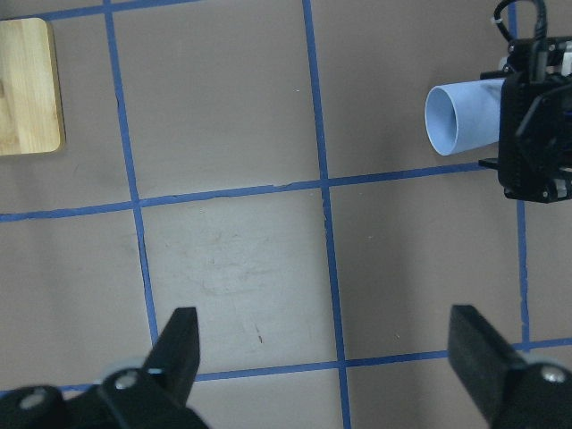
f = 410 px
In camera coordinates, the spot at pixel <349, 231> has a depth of 52.7 centimetres.
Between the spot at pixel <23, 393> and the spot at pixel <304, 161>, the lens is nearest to the spot at pixel <23, 393>.
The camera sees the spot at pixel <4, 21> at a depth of 50.5 centimetres.
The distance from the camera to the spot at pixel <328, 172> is 52.3 centimetres.
